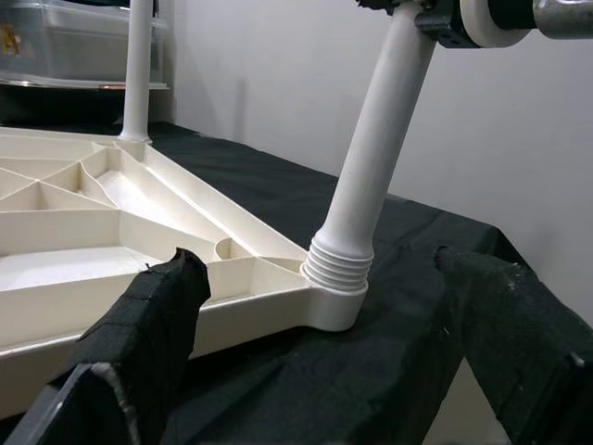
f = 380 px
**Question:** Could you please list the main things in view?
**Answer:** Upturned plastic piece with legs, dark cloth, clear plastic bin, gripper fingers, wall

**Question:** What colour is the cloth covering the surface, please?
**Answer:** Black or very dark green

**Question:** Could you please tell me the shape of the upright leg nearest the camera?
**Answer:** A long cylinder, ringed at its base

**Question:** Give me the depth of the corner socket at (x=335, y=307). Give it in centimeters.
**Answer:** 27.2

